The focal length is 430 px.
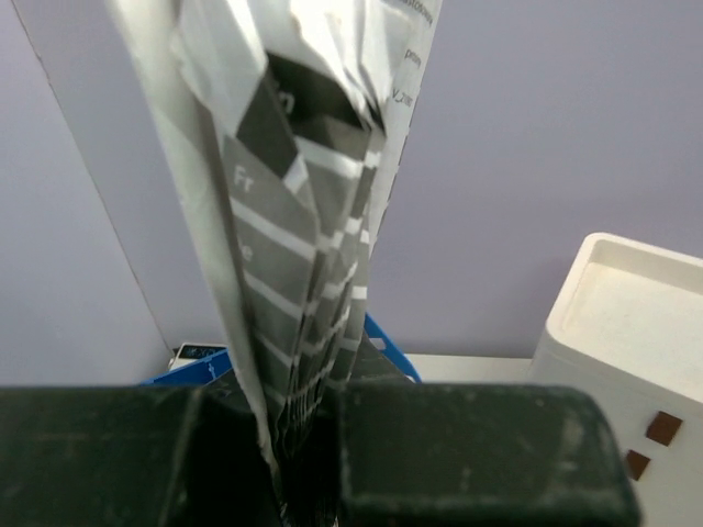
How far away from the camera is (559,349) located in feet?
1.521

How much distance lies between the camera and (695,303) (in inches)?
19.74

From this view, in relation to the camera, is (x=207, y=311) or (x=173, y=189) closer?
(x=173, y=189)

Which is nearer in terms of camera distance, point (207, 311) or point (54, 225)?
point (54, 225)

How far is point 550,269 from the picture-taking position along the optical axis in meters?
0.646

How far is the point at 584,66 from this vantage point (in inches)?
18.73

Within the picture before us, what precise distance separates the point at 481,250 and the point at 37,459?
2.123ft

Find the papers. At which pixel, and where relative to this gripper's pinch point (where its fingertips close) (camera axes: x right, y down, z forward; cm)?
(297, 198), offset (-0.1, -2.6, -9.2)

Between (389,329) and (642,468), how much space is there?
15.49 inches

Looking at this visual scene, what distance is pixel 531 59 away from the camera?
0.476 m

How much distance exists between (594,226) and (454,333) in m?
0.277

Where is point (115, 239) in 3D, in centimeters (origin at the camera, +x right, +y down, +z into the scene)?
(-35.1, -4.3, 66.2)

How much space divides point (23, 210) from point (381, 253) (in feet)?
1.494

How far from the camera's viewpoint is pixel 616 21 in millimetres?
446

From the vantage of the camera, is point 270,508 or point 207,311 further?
point 207,311

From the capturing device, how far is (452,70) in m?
0.489

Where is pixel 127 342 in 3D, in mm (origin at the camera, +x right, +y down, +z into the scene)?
(-353, 122, 702)

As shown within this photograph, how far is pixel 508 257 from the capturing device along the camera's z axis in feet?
2.100
